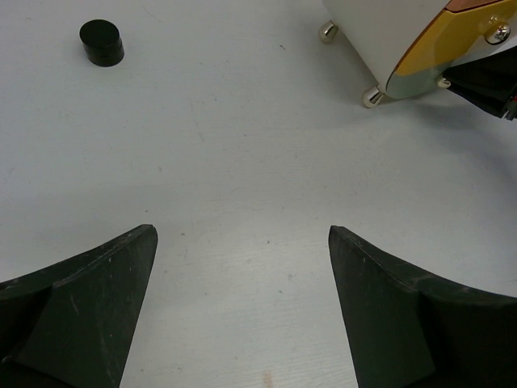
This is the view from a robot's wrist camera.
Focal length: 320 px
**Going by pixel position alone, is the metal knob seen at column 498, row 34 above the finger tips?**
yes

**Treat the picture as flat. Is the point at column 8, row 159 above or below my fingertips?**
above

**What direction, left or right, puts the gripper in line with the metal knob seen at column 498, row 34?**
right

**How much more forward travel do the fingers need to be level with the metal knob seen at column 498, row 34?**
about 25.8 cm

